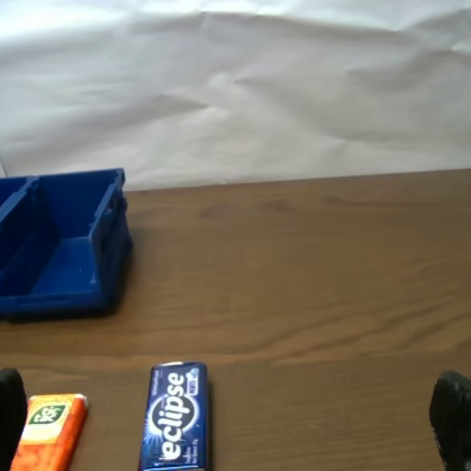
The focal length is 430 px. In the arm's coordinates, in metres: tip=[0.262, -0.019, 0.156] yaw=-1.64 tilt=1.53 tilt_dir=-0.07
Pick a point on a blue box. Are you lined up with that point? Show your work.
Blue box: at (175, 418)
Where the gripper would land if it went straight down: below the picture
Offset right in the picture ~ -0.045 m
Offset up in the picture ~ 0.098 m
Picture right, in the arm's axes = (cos(yaw), sin(yaw)) = (cos(-1.64), sin(-1.64)) = (-0.069, -0.998)
Picture up, in the arm's axes = (-sin(yaw), cos(yaw)) = (0.998, -0.069)
Move = offset right * picture right + offset up * picture up = -0.045 * (-0.069, -0.998) + 0.098 * (0.998, -0.069) = (0.101, 0.038) m
New position = tip + move = (0.262, -0.019) + (0.101, 0.038) = (0.363, 0.019) m
Distance to move = sqrt(0.101**2 + 0.038**2) = 0.108 m
Lined up (within 0.02 m)? 0.108 >= 0.02, so no
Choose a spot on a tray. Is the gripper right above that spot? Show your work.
Tray: at (52, 267)
Where the gripper would land if it went straight down: below the picture
Offset right in the picture ~ -0.205 m
Offset up in the picture ~ 0.302 m
Picture right, in the arm's axes = (cos(yaw), sin(yaw)) = (cos(-1.64), sin(-1.64)) = (-0.069, -0.998)
Picture up, in the arm's axes = (-sin(yaw), cos(yaw)) = (0.998, -0.069)
Move = offset right * picture right + offset up * picture up = -0.205 * (-0.069, -0.998) + 0.302 * (0.998, -0.069) = (0.316, 0.184) m
New position = tip + move = (0.262, -0.019) + (0.316, 0.184) = (0.578, 0.165) m
Distance to move = sqrt(0.316**2 + 0.184**2) = 0.366 m
Lined up (within 0.02 m)? 0.366 >= 0.02, so no
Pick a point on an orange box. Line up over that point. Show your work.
Orange box: at (52, 425)
Where the gripper would land if it went straight down: below the picture
Offset right in the picture ~ -0.124 m
Offset up in the picture ~ 0.099 m
Picture right, in the arm's axes = (cos(yaw), sin(yaw)) = (cos(-1.64), sin(-1.64)) = (-0.069, -0.998)
Picture up, in the arm's axes = (-sin(yaw), cos(yaw)) = (0.998, -0.069)
Move = offset right * picture right + offset up * picture up = -0.124 * (-0.069, -0.998) + 0.099 * (0.998, -0.069) = (0.107, 0.117) m
New position = tip + move = (0.262, -0.019) + (0.107, 0.117) = (0.369, 0.098) m
Distance to move = sqrt(0.107**2 + 0.117**2) = 0.159 m
Lined up before the move (within 0.02 m)? 0.159 >= 0.02, so no
